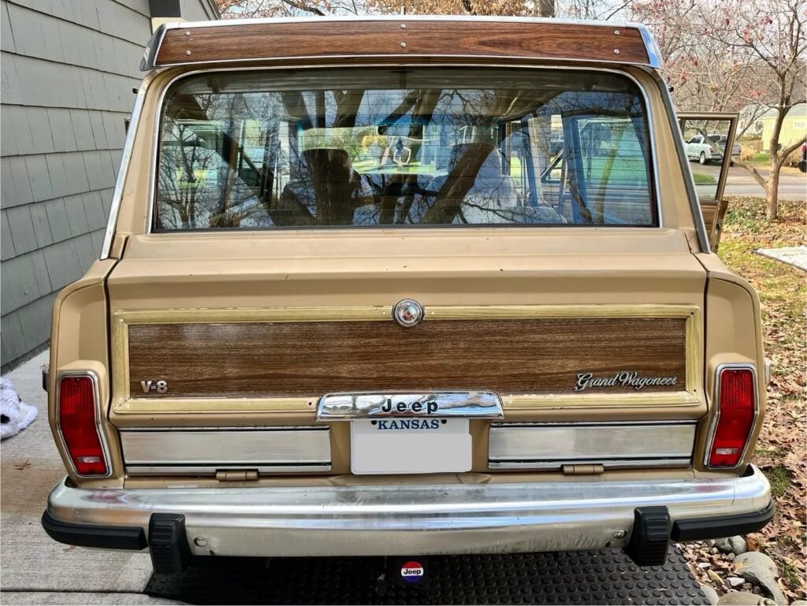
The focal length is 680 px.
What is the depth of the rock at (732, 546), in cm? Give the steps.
Edge pixels: (715, 546), (746, 541)
Physical size ≈ 14.8 cm
Size in pixels = √((746 - 715)² + (546 - 541)²) = 31 px
Distance from the camera = focal length · physical size / size in pixels = 680 · 14.8 / 31 = 324.6 cm
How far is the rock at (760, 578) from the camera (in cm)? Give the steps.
Edge pixels: (733, 560), (786, 602)
Physical size ≈ 29.2 cm
Size in pixels = √((786 - 733)² + (602 - 560)²) = 68 px
Distance from the camera = focal length · physical size / size in pixels = 680 · 29.2 / 68 = 292.0 cm
